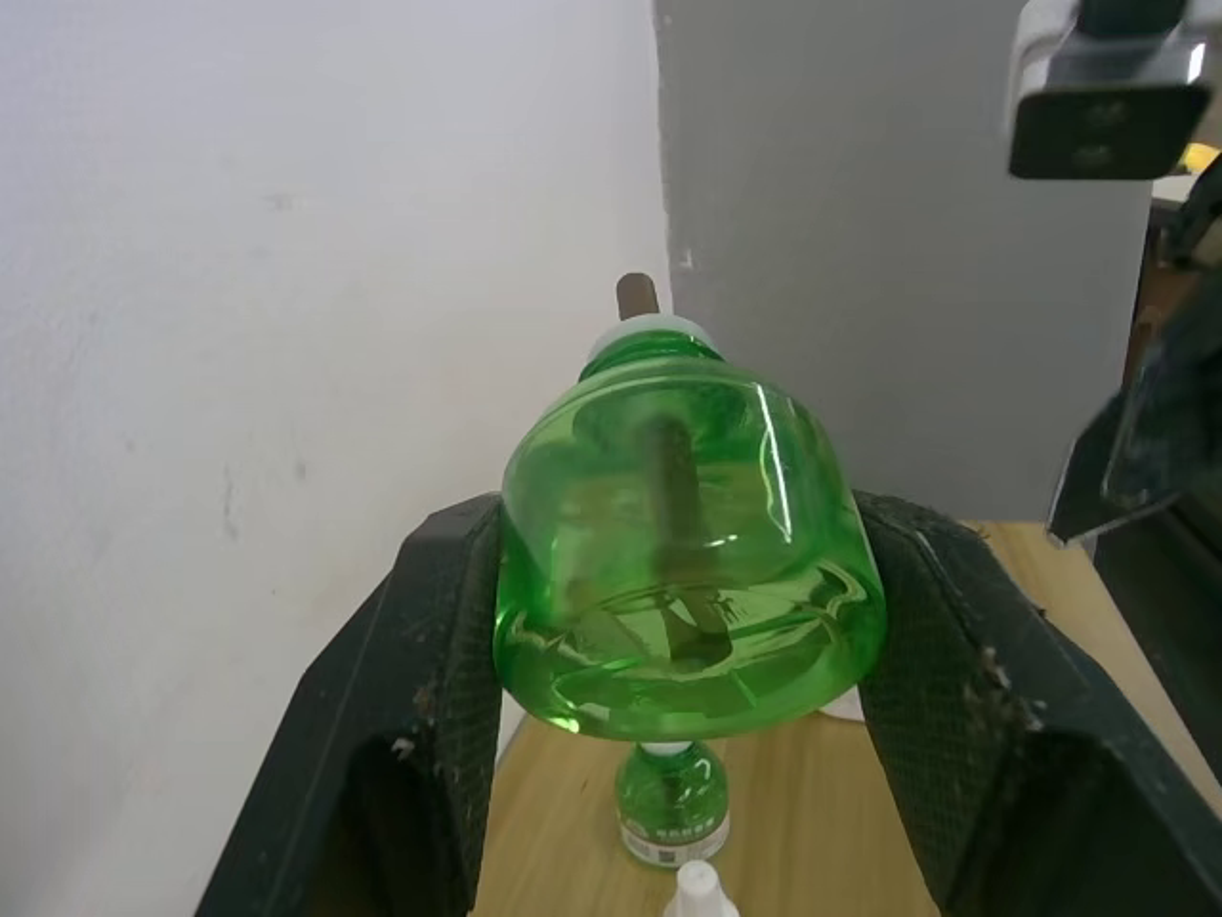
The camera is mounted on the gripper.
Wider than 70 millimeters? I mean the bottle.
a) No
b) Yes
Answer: a)
